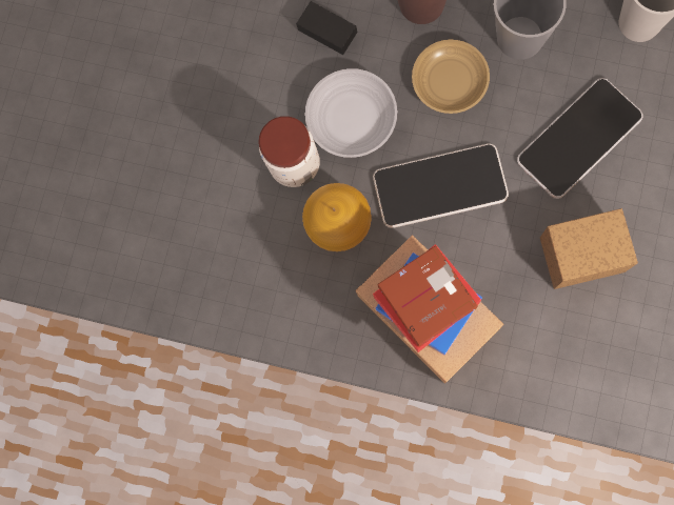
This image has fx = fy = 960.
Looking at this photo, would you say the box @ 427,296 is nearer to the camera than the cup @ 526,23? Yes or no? yes
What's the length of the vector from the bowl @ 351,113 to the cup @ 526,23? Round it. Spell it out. twenty-five centimetres
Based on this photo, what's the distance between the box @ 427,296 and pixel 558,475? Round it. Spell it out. ninety-four centimetres
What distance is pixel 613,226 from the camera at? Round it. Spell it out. one hundred nine centimetres
